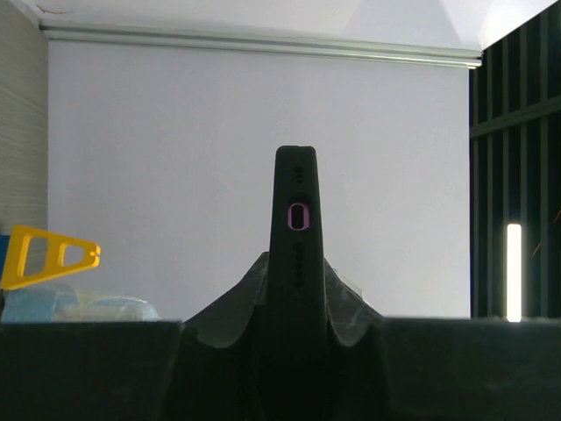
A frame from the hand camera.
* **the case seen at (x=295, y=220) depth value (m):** 0.10
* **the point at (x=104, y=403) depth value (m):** 0.03
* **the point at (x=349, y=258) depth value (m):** 0.86
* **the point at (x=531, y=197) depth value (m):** 2.18
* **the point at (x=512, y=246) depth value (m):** 2.27
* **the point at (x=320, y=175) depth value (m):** 0.85
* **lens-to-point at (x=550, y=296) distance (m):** 2.05
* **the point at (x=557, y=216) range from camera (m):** 2.04
